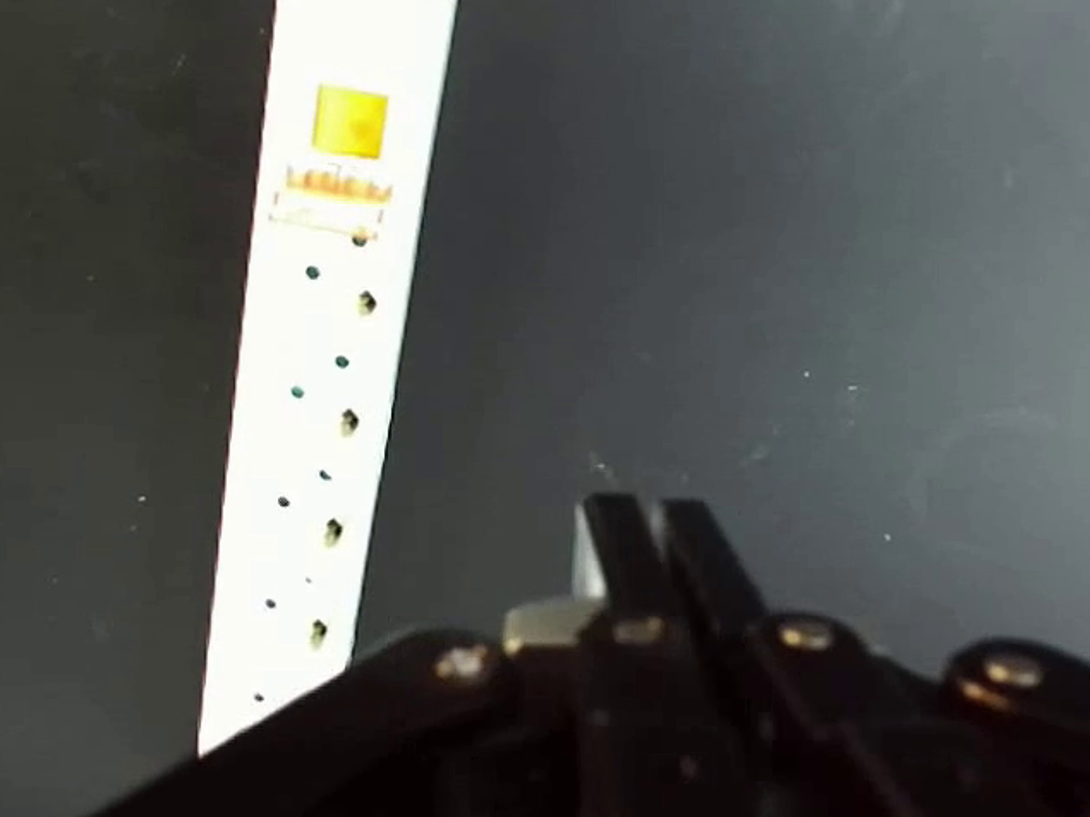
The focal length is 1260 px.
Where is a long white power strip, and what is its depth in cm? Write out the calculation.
Position in the image: (302, 337)
Opposite edges: (247, 278), (409, 295)
Span in the image = sqrt((409 - 247)**2 + (295 - 278)**2) = 163 px
Actual span ~ 5.3 cm
Distance = focal length * actual span / span in the image = 1260 * 5.3 / 163 = 41.0 cm
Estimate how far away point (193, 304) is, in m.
0.44
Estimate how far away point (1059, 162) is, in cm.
39.7
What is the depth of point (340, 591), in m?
0.46
